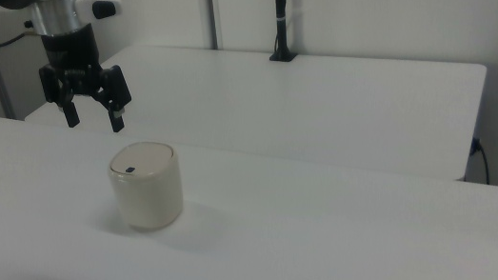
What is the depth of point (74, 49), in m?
0.834
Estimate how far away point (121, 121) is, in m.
0.905
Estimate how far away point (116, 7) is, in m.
0.829
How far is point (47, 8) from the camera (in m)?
0.793
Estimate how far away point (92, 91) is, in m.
0.873
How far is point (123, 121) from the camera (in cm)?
90.6
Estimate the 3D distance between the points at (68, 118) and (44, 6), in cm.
20.5
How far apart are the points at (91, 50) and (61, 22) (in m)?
0.065
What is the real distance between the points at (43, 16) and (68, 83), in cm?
11.6
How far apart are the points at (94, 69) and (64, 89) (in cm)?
7.1
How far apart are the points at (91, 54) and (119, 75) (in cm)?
5.0
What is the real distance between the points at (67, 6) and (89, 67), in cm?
9.7
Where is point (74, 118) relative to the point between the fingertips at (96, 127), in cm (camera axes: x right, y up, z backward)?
-3.9, 1.6, -1.6
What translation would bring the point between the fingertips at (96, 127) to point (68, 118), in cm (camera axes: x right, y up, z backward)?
-4.8, 1.4, -0.5
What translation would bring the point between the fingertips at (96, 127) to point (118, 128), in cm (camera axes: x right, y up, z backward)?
4.0, -0.4, 3.3
